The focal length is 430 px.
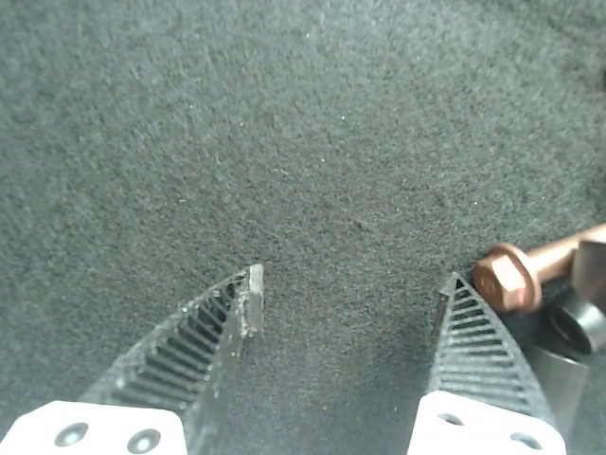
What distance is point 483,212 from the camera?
0.496ft

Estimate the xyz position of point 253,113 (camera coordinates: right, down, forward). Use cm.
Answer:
(-1.4, -3.6, 14.6)

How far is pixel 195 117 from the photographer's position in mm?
145

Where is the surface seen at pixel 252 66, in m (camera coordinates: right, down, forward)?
(-0.014, -0.051, 0.147)

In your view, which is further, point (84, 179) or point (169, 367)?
point (84, 179)

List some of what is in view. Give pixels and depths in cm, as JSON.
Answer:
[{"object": "sleeve", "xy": [568, 332], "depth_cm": 13.3}]

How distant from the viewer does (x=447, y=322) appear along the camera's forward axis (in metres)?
0.105

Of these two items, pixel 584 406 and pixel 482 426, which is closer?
pixel 482 426

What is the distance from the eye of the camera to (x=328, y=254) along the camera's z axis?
0.147m

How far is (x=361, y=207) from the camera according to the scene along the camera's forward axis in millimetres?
148

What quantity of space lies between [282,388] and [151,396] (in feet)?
0.232

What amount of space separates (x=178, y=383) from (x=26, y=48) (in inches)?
4.89

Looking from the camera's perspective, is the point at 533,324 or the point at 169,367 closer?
the point at 169,367

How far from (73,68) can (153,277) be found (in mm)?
74

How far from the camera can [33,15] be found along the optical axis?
0.468ft

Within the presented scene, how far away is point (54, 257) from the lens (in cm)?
14.1

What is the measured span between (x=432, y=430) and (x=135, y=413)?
0.051 m

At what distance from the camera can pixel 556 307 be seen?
13.4cm
